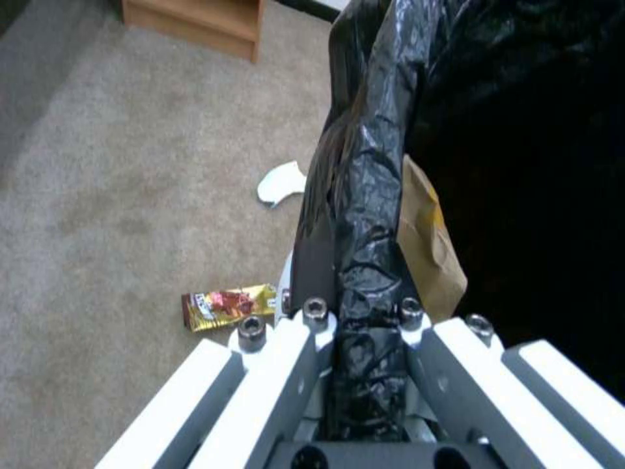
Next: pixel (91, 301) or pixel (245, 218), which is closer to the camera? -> Pixel (91, 301)
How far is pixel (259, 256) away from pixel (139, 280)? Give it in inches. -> 9.1in
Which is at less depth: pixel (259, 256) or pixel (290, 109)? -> Pixel (259, 256)
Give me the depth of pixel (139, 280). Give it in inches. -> 22.7in
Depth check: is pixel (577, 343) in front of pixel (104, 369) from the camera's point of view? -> Yes
